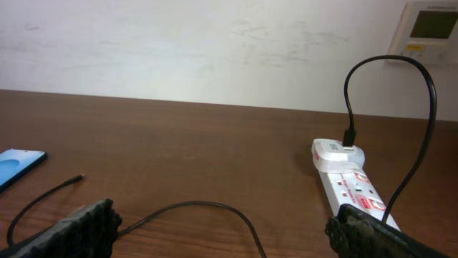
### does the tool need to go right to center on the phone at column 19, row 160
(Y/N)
N.

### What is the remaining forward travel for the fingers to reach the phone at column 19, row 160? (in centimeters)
24.5

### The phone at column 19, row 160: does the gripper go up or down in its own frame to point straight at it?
down

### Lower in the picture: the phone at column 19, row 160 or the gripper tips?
The gripper tips.

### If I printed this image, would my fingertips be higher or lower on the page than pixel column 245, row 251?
Higher.

